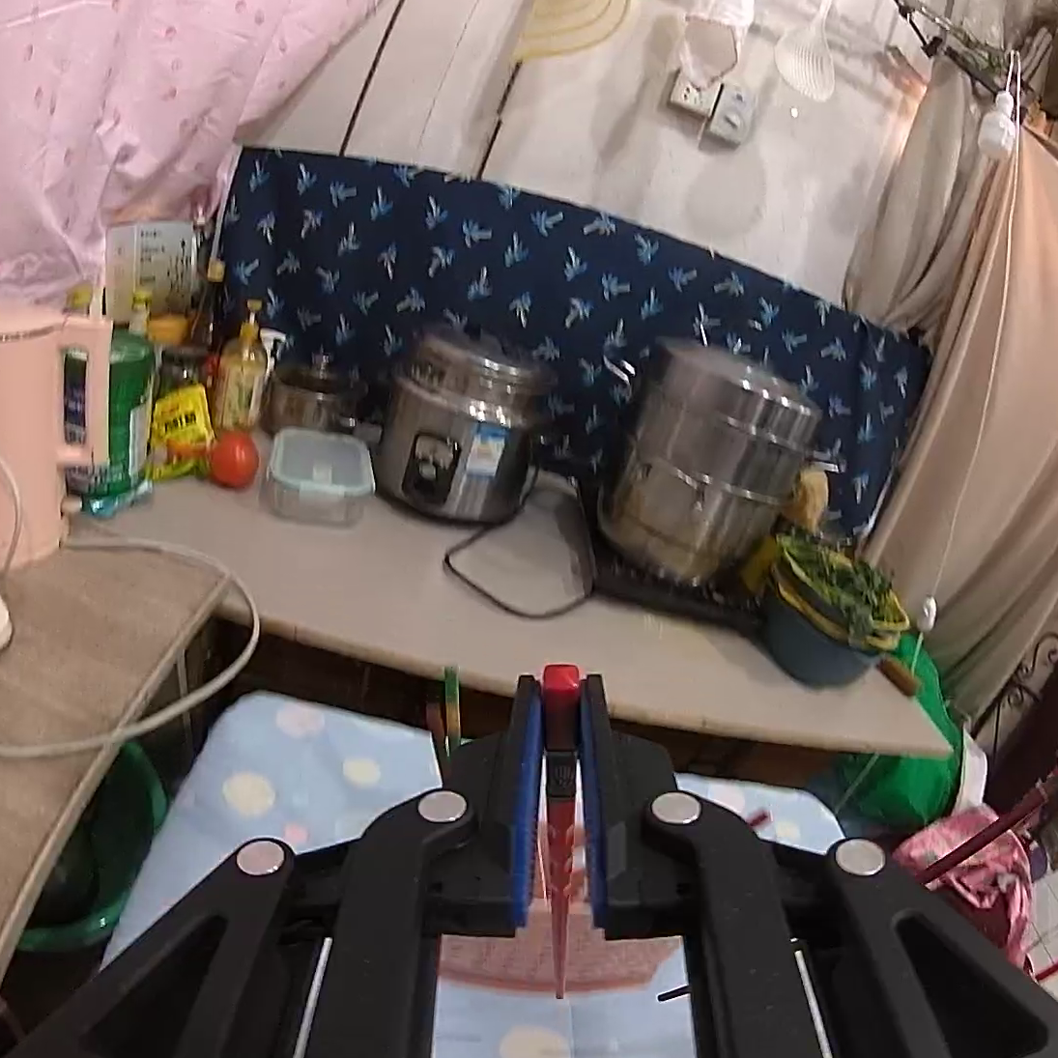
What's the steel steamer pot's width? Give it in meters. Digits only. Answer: 0.247
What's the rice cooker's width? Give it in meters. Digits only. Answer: 0.215
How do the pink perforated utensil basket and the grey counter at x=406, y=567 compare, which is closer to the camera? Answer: pink perforated utensil basket
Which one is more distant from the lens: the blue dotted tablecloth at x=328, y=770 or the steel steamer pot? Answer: steel steamer pot
